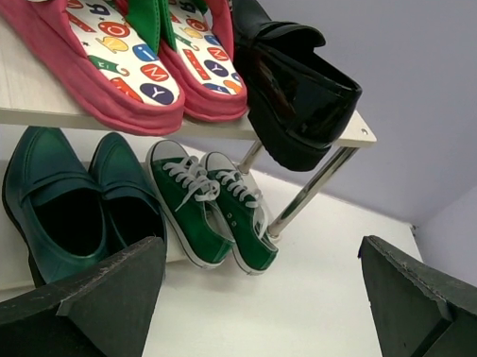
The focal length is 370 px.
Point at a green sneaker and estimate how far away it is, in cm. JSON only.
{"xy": [243, 215], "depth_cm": 63.4}
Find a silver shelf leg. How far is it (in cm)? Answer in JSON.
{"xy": [344, 154], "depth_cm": 57.3}
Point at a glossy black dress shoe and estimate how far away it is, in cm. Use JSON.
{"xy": [302, 100], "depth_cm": 35.9}
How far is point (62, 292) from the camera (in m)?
0.09
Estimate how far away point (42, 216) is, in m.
0.43
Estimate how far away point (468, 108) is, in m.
0.82
